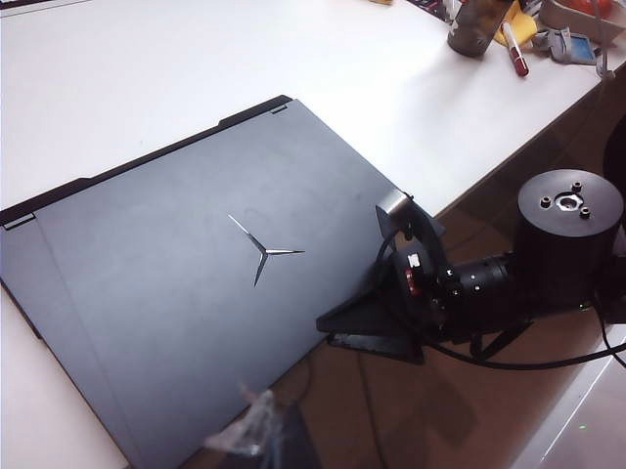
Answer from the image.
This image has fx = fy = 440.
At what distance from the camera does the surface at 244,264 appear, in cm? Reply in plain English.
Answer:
From the lens, the surface at 244,264 is about 40.3 centimeters away.
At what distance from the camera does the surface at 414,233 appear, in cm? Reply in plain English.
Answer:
From the lens, the surface at 414,233 is about 39.5 centimeters away.
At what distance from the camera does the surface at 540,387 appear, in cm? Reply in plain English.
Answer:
From the lens, the surface at 540,387 is about 132.8 centimeters away.
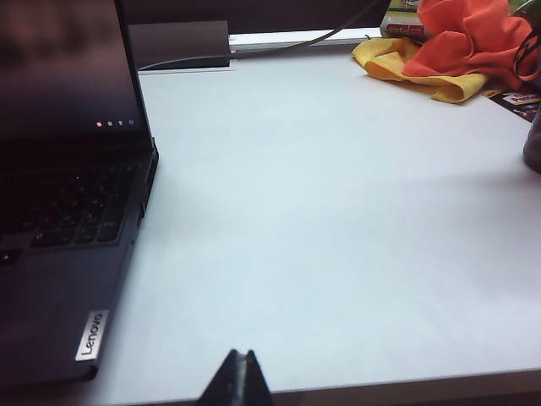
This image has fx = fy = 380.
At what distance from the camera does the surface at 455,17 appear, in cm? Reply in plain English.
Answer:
From the lens, the surface at 455,17 is about 51.5 centimeters away.
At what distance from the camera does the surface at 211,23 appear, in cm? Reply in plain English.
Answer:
From the lens, the surface at 211,23 is about 68.6 centimeters away.
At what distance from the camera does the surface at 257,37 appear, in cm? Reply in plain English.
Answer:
From the lens, the surface at 257,37 is about 72.8 centimeters away.
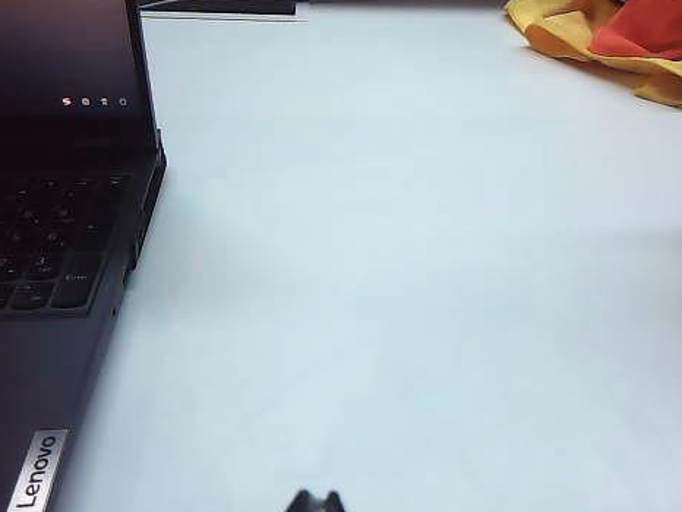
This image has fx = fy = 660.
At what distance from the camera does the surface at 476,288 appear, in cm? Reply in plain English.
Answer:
From the lens, the surface at 476,288 is about 32.0 centimeters away.
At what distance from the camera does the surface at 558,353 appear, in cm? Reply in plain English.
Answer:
From the lens, the surface at 558,353 is about 28.6 centimeters away.
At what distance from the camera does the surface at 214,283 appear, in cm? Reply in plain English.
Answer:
From the lens, the surface at 214,283 is about 32.6 centimeters away.
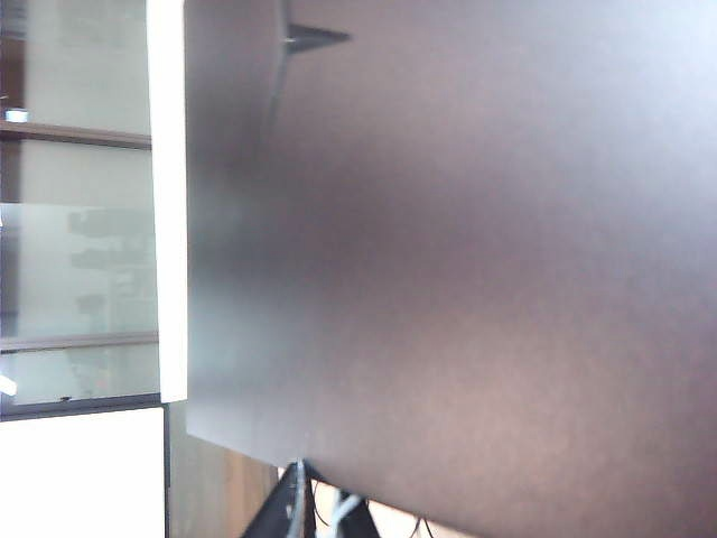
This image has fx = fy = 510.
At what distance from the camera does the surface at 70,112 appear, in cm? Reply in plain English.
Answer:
From the lens, the surface at 70,112 is about 222.2 centimeters away.
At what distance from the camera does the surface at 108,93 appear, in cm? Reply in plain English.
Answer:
From the lens, the surface at 108,93 is about 229.9 centimeters away.
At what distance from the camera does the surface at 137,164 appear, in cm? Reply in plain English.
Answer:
From the lens, the surface at 137,164 is about 235.4 centimeters away.
